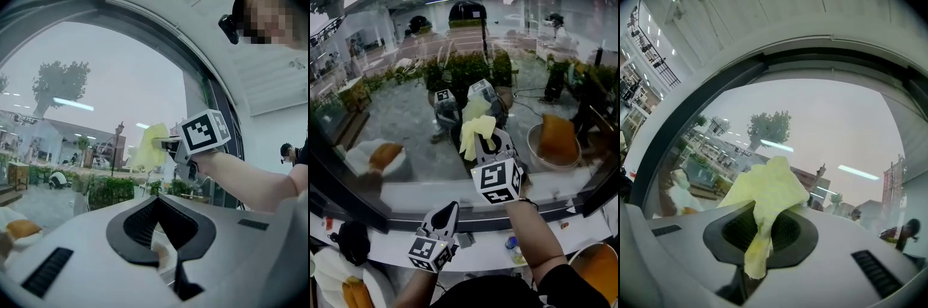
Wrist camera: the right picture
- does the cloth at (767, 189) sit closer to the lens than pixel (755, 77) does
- yes
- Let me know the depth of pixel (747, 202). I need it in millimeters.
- It's 81 mm away.
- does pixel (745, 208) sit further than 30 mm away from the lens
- yes
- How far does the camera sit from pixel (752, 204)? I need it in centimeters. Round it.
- Roughly 8 cm from the viewpoint.
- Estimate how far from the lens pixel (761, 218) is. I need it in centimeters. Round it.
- About 7 cm.
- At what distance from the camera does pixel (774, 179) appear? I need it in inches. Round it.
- Roughly 3 in from the viewpoint.
